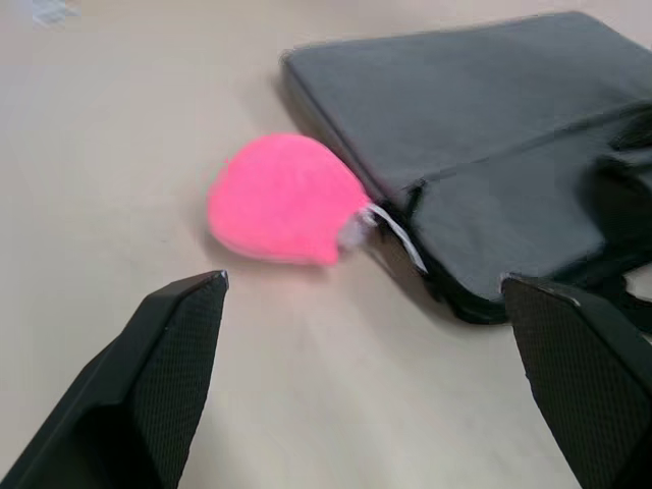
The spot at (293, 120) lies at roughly 33.7 cm from the camera.
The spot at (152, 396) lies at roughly 6.2 cm from the camera.
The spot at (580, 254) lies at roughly 22.7 cm from the camera.
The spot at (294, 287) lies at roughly 23.3 cm from the camera.
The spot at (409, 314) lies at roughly 22.9 cm from the camera.
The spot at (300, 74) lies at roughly 33.2 cm from the camera.
